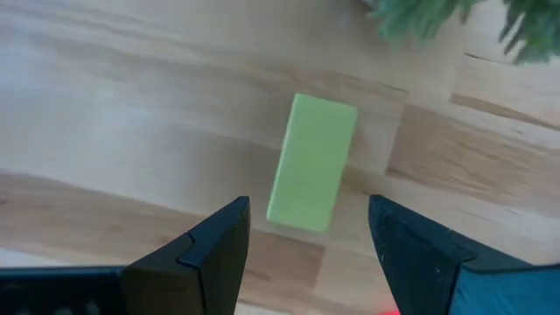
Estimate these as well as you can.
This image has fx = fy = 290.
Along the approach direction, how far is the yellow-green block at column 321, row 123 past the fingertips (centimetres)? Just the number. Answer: 3
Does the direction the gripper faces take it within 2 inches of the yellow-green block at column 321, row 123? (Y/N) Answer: Y
